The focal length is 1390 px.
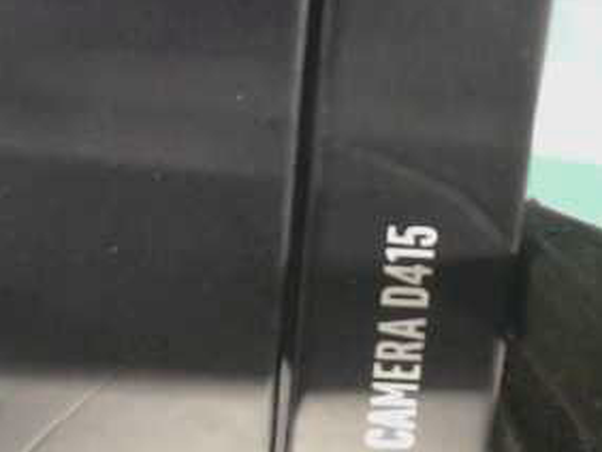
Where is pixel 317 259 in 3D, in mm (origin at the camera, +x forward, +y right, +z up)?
(120, 1, -3)

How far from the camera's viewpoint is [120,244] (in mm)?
120

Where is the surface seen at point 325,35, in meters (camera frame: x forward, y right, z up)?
(0.113, 0.002, 0.016)

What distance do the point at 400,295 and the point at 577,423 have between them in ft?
0.06

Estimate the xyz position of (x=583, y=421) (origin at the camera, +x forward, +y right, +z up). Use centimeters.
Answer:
(11.9, 2.4, -1.7)

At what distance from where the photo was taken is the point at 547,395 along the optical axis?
13.2cm

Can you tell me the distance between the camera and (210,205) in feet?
0.39

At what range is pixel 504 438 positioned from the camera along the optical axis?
0.14 m

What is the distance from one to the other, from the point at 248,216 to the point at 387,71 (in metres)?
0.02

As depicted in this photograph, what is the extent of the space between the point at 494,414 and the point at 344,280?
0.02 m

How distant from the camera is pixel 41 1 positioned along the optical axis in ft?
0.36

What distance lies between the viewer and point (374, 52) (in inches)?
4.45

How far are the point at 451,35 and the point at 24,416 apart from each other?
0.05 meters

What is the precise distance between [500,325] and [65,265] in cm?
3.9

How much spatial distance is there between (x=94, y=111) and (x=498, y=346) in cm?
4.1

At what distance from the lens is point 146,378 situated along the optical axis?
0.12m

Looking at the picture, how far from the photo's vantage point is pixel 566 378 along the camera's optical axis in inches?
4.79

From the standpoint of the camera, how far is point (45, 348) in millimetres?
124
